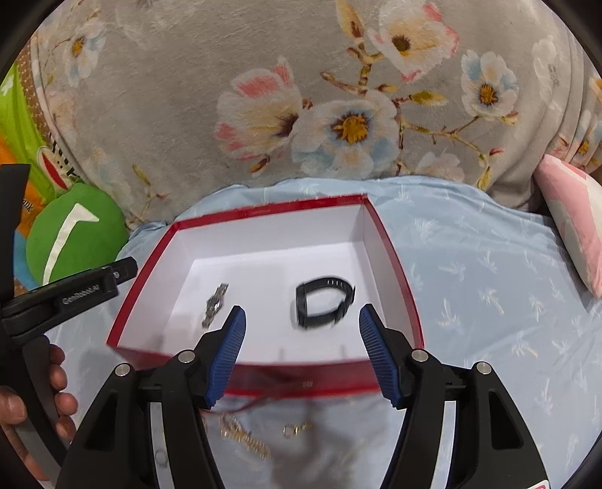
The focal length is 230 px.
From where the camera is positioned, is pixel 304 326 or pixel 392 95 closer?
pixel 304 326

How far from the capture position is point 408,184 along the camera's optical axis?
1.408ft

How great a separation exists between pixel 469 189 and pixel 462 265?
0.203 metres

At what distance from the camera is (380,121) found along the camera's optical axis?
367 mm

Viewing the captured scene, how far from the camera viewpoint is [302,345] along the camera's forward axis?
0.264 m

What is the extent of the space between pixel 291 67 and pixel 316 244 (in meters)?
0.307

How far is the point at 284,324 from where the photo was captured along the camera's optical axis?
290mm

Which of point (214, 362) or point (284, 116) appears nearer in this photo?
point (214, 362)

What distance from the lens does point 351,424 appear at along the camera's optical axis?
18.3 centimetres

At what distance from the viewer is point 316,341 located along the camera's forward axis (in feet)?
0.872

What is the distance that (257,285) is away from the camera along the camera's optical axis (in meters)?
0.349

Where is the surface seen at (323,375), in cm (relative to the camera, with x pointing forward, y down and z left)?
(17.1, 10.0, -1.7)

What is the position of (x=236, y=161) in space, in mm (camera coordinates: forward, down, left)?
(442, -188, 136)

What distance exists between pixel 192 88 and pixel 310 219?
1.051 feet

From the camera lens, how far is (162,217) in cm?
53.9

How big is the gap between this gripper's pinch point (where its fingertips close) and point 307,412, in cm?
14.6

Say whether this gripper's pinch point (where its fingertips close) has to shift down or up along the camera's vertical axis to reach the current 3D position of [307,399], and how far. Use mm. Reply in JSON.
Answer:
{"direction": "down", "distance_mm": 118}

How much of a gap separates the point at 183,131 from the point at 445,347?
0.558m

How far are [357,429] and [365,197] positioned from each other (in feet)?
0.979

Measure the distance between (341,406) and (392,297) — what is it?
13.1cm

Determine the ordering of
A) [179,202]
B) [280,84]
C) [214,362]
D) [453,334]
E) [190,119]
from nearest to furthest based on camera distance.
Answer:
1. [214,362]
2. [453,334]
3. [280,84]
4. [190,119]
5. [179,202]

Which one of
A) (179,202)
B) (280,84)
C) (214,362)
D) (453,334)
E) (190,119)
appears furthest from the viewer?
(179,202)

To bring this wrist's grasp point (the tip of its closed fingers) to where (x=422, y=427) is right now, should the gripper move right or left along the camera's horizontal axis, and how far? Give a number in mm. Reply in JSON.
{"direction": "right", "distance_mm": 32}

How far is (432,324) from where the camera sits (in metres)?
0.254

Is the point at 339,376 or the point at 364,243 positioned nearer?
the point at 339,376

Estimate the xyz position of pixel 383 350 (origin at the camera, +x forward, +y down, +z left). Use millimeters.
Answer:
(82, 38, -32)

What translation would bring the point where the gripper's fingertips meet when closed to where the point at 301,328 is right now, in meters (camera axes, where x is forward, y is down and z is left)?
(0.153, 0.058, 0.002)
